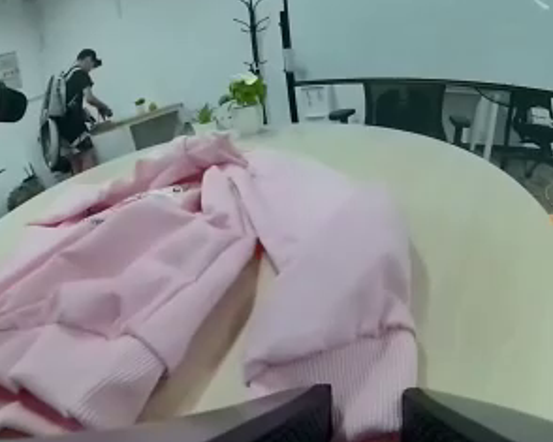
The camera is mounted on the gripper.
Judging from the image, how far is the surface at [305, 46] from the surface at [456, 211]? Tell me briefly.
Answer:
Roughly 115.5 cm.
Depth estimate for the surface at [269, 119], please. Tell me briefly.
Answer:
Somewhere near 319.4 cm.
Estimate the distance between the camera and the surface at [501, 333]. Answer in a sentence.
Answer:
It's roughly 10.9 cm from the lens.
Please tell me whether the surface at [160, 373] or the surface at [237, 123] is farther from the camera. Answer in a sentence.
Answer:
It would be the surface at [237, 123].
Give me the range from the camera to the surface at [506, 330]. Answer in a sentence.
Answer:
The camera is 11.0 cm from the surface at [506, 330].
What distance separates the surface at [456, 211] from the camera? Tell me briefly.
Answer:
About 22.9 cm from the camera.
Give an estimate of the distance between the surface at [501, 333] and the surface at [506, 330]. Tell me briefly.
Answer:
About 0.5 cm.
